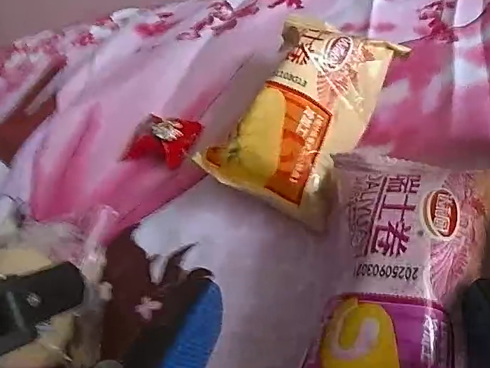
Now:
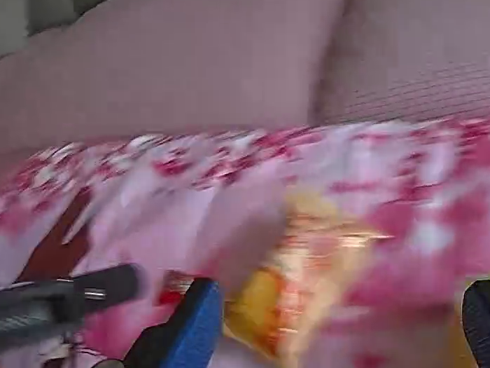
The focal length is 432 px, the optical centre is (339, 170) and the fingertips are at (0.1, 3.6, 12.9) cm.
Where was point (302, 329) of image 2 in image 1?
[316, 157]
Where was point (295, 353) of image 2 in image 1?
[306, 188]
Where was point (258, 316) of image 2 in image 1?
[260, 146]
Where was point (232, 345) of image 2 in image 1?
[220, 194]
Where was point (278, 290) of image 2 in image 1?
[287, 111]
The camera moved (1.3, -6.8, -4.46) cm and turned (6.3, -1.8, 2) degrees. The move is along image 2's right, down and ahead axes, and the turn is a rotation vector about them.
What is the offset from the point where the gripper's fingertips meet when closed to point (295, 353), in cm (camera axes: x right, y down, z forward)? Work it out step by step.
In image 1: (306, 188)
Lens distortion: too large to triangulate
Estimated depth ~ 20.4 cm
Right of the camera ~ -2.2 cm
Down from the camera ~ 9.3 cm
From the fingertips = (right, down, depth) - fingertips = (-2.2, 9.3, 20.4) - (0.1, 3.6, 12.9) = (-2.3, 5.7, 7.5) cm
Would closing now pinch that exact spot? no
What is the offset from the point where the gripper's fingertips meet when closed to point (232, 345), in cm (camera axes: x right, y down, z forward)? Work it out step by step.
In image 1: (220, 194)
Lens distortion: too large to triangulate
Estimated depth ~ 22.9 cm
Right of the camera ~ -6.1 cm
Down from the camera ~ 10.1 cm
From the fingertips = (right, down, depth) - fingertips = (-6.1, 10.1, 22.9) - (0.1, 3.6, 12.9) = (-6.2, 6.5, 10.0) cm
Would closing now pinch that exact spot? no
